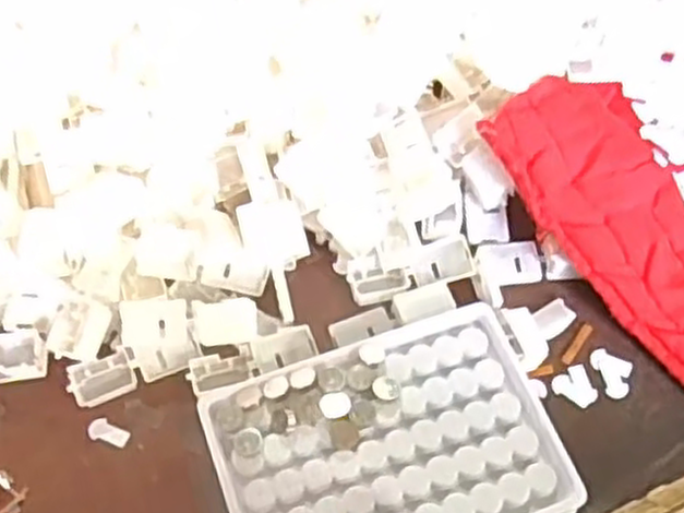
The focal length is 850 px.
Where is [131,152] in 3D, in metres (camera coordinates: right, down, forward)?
(-0.091, -0.045, 0.373)

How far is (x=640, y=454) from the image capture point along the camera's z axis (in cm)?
34.6

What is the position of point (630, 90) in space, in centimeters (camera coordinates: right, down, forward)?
(14.4, -8.3, 43.3)

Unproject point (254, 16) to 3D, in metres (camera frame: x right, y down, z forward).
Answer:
(-0.040, -0.110, 0.401)

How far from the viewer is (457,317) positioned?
36.6 centimetres

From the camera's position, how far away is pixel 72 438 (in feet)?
1.156

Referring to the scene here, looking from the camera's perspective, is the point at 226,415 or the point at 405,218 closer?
the point at 226,415

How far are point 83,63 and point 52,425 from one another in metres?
0.155

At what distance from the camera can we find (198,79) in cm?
38.8

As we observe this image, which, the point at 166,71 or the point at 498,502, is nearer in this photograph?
the point at 498,502

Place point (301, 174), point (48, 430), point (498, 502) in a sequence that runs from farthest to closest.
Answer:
point (301, 174) > point (48, 430) > point (498, 502)

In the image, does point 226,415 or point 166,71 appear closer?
point 226,415

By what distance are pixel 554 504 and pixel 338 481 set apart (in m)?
0.084

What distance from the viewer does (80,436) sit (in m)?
0.353

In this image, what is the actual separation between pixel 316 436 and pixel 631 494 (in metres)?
0.129

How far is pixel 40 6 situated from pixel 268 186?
124 mm

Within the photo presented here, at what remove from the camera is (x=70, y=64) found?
1.222 ft

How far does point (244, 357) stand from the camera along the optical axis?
36.4 cm

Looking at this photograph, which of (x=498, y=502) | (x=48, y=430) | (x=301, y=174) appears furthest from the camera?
(x=301, y=174)

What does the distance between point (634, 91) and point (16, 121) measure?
11.52 inches

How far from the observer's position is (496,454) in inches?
13.06

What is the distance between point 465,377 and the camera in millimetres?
351

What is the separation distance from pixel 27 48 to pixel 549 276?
9.78 inches
